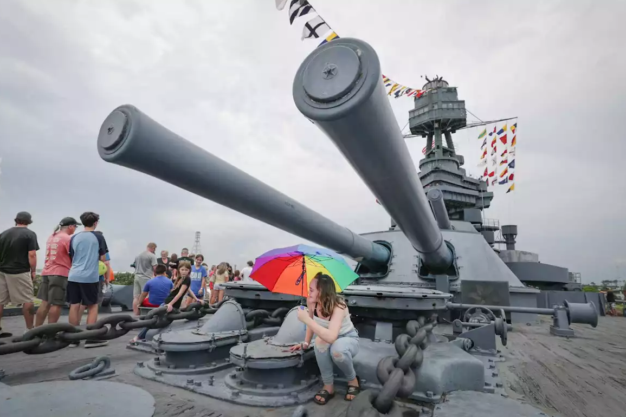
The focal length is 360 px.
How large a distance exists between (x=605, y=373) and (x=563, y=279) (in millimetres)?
9449

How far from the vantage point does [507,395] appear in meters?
2.17

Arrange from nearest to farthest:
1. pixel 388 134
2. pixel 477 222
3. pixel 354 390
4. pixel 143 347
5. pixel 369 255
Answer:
1. pixel 388 134
2. pixel 354 390
3. pixel 143 347
4. pixel 369 255
5. pixel 477 222

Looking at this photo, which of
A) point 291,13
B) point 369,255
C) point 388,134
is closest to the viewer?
point 388,134

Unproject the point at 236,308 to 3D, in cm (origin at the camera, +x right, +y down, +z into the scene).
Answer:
(-66, 87, 304)

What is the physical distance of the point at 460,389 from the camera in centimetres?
216

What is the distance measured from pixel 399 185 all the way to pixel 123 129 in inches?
46.0

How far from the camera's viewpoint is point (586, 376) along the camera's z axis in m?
2.79

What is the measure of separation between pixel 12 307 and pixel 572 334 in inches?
322

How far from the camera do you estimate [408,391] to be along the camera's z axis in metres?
1.51

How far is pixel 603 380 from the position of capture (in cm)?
269

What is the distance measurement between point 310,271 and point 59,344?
5.22ft

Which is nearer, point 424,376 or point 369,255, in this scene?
point 424,376

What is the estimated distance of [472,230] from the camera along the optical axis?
6740mm

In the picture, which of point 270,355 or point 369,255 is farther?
point 369,255

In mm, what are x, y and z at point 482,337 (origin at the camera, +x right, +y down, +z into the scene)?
(1551, 1187, 3284)

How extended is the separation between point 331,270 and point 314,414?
1.05 metres

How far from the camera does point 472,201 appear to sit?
1198cm

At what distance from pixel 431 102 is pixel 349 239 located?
37.0ft

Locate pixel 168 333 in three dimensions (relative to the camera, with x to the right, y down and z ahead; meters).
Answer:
(-1.06, 0.92, 2.58)

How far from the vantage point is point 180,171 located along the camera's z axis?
4.77 ft

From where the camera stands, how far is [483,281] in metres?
4.08
